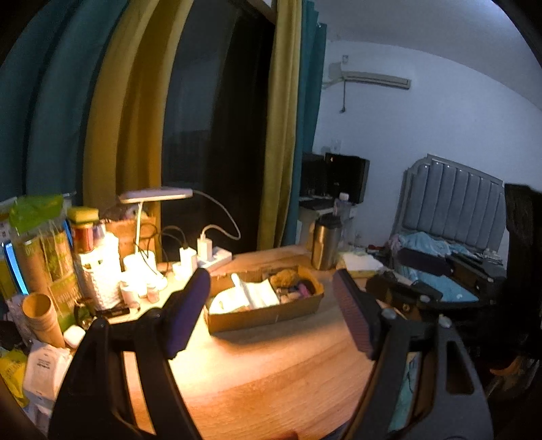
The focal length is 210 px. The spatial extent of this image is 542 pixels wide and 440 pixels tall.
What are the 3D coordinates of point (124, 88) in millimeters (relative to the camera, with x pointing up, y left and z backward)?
(359, 400, -382)

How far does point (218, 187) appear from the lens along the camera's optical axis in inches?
49.71

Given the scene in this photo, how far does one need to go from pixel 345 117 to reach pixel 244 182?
1543mm

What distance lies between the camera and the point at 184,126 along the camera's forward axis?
3.242 ft

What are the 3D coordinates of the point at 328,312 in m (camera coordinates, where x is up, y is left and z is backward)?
(-0.227, -0.144, -0.455)

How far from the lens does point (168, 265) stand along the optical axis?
575mm

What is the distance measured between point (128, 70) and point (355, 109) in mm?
2227

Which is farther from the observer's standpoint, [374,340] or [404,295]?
[404,295]

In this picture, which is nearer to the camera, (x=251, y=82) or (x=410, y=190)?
(x=251, y=82)

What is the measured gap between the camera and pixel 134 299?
0.370 meters

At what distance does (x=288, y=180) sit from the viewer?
123.1cm

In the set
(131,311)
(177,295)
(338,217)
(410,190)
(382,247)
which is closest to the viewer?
(177,295)

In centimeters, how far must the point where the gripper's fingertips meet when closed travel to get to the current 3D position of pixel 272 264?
54.8

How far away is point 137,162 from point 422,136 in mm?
2408

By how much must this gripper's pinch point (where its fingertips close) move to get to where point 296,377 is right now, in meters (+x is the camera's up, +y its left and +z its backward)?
(-0.239, -0.048, -0.151)

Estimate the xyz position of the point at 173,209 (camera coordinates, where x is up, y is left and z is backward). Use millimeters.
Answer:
(48, 471, -948)

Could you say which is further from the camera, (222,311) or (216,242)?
(216,242)

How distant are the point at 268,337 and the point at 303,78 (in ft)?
4.480

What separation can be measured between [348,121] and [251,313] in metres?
2.265

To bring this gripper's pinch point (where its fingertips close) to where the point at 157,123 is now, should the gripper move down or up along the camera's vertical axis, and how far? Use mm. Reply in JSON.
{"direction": "up", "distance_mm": 316}

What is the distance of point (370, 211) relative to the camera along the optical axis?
82.65 inches

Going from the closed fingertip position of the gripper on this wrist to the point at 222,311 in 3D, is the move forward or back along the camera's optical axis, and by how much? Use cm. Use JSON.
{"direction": "forward", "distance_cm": 24.8}

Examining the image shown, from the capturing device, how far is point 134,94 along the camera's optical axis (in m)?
0.458

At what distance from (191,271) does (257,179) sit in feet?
2.685

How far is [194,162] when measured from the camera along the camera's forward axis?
3.611 feet

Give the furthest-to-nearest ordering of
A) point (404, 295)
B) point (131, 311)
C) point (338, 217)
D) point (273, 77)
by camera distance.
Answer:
1. point (273, 77)
2. point (338, 217)
3. point (131, 311)
4. point (404, 295)

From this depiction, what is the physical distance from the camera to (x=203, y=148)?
1.119 metres
